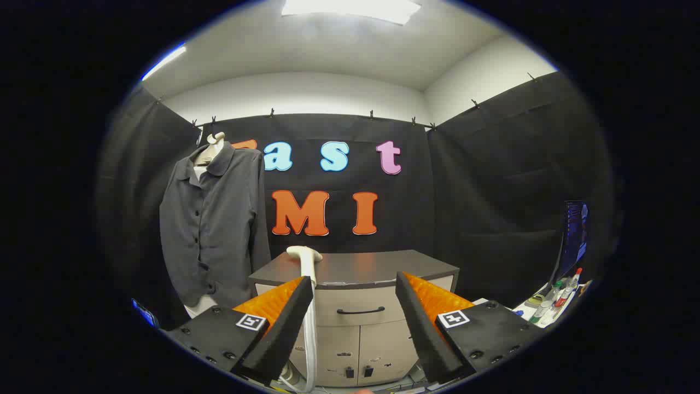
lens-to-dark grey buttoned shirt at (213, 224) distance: 42.6 cm
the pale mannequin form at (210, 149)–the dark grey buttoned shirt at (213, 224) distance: 34.1 cm
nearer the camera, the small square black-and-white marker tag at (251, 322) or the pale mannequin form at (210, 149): the small square black-and-white marker tag
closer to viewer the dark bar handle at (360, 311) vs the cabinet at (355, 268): the dark bar handle
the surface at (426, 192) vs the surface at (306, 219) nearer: the surface at (306, 219)
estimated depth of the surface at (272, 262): 48.3 cm
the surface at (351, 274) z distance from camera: 45.0 cm
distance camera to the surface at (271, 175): 109.3 cm
